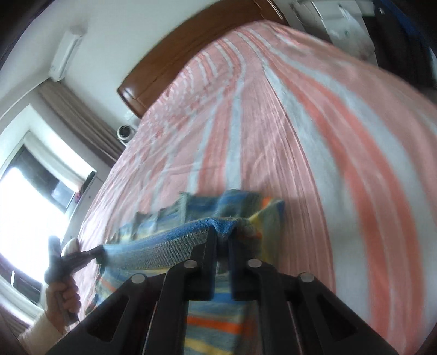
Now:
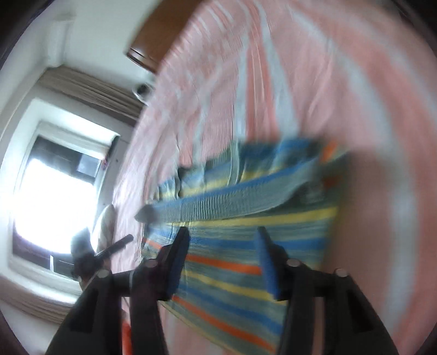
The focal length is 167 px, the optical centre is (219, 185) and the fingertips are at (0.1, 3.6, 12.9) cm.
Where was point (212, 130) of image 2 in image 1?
[170, 180]
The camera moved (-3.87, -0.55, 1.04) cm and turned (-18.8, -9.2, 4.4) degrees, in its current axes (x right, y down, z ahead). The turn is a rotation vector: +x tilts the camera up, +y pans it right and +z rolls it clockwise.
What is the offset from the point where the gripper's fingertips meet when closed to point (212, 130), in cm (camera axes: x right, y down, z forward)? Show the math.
Match in image 1: (170, 180)
Lens distortion: small
Corrected for the turn = (170, 180) rotated by (18.8, 9.2, -4.4) degrees = (194, 127)
Disparity in x = 194 − 212 = -18 px
Pixels from centre = 194 − 219 = -25 px
Depth = (focal length × move right − pixels from centre × move ahead) ÷ disparity = (167 × (-3.87) − (-25) × 1.04) ÷ (-18) = (-646.29 − (-26)) ÷ (-18) = -620.29 ÷ (-18) = 34.5 cm
Right of the camera ≈ -1.5 cm
Down from the camera ≈ -11.8 cm
Offset = (right, down, depth) − fingertips = (-1.5, -11.8, 34.5) − (0.1, 3.6, 12.9) = (-1.6, -15.4, 21.6) cm
Would the fingertips close on that exact spot? no
